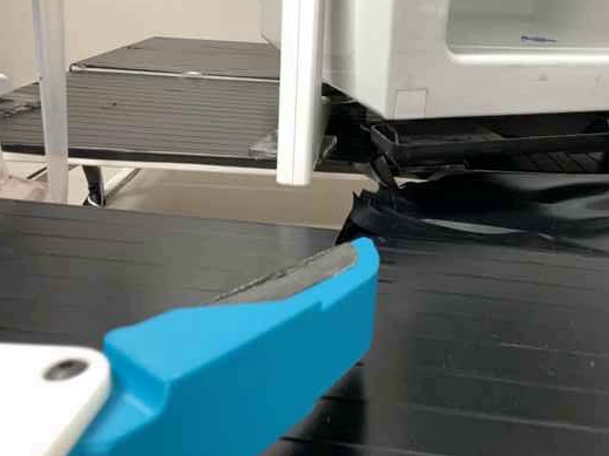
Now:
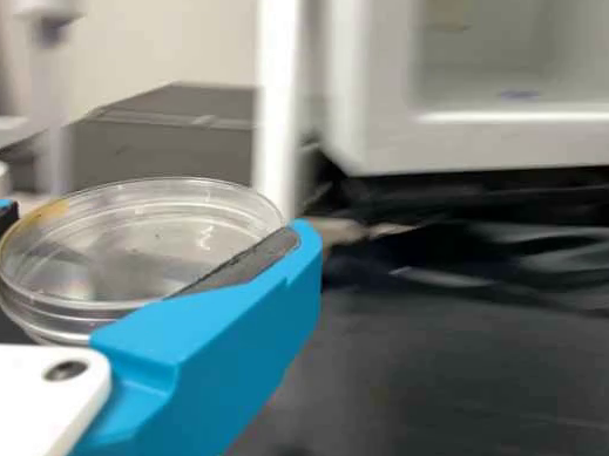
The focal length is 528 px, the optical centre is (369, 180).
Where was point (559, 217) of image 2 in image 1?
[578, 164]
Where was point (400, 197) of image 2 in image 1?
[425, 144]
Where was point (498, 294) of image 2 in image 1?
[526, 241]
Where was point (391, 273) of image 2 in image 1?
[415, 222]
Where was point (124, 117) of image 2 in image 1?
[111, 71]
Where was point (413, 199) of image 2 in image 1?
[438, 146]
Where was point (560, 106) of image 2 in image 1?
[581, 49]
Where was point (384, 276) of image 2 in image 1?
[408, 225]
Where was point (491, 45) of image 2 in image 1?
out of view
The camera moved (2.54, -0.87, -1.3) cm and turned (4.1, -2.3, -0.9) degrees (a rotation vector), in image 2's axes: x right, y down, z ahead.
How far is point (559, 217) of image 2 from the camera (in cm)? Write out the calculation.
Match in image 1: (578, 164)
Lens distortion: small
With the camera's turn undone = (578, 164) rotated by (-4.1, 2.3, 0.9) degrees = (603, 205)
Shift in x = 603 - 559 = 44 px
Pixels from centre = 603 - 369 = 234 px
Depth = (focal length * move right - pixels from centre * move ahead) / shift = (528 * 2.54 - 234 * (-1.3)) / 44 = (1341.12 - (-304.2)) / 44 = 1645.32 / 44 = 37.4 cm
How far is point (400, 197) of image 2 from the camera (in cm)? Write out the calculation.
Match in image 1: (425, 144)
Lens distortion: small
With the camera's turn undone = (425, 144) rotated by (-4.1, 2.3, 0.9) degrees = (447, 183)
Shift in x = 447 - 400 = 47 px
Pixels from centre = 447 - 369 = 78 px
Depth = (focal length * move right - pixels from centre * move ahead) / shift = (528 * 2.54 - 78 * (-1.3)) / 47 = (1341.12 - (-101.4)) / 47 = 1442.52 / 47 = 30.7 cm
